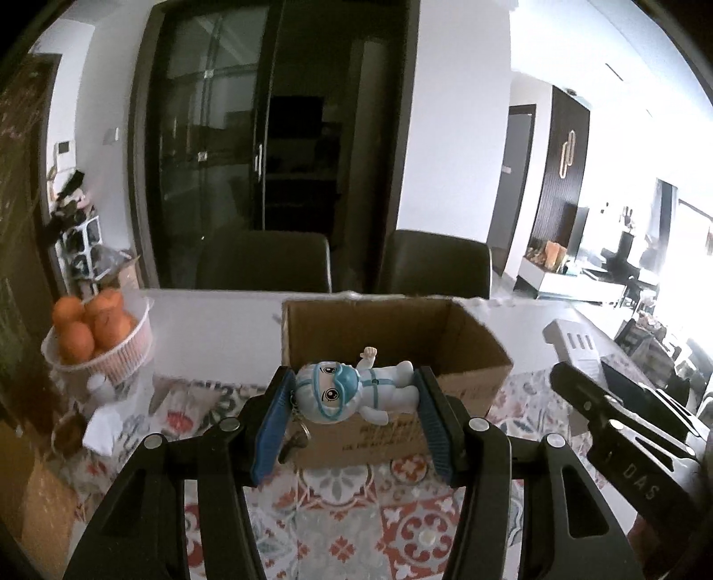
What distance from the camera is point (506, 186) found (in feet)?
9.795

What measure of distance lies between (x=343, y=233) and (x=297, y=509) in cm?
156.8

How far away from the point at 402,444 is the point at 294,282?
19.69 inches

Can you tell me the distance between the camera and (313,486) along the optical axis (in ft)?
0.865

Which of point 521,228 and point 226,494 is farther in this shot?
point 521,228

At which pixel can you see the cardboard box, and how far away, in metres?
(473,353), 0.327 metres

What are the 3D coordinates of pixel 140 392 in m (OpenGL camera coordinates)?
(-0.249, -0.104, -0.236)

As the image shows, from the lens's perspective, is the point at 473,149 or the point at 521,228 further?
the point at 521,228

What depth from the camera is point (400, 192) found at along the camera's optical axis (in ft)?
4.363

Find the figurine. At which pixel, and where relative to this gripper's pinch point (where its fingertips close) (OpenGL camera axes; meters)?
(357, 393), offset (0.002, 0.000, 0.029)

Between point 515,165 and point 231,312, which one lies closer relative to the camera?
point 231,312

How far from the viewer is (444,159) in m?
1.260

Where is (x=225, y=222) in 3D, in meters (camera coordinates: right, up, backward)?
(-0.738, 0.468, -1.415)

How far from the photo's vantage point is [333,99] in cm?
121.3

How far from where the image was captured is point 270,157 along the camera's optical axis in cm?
131.2

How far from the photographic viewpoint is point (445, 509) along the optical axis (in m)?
0.241

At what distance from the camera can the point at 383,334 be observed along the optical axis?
14.61 inches

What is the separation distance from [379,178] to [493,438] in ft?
5.330

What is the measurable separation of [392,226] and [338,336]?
117.7 centimetres
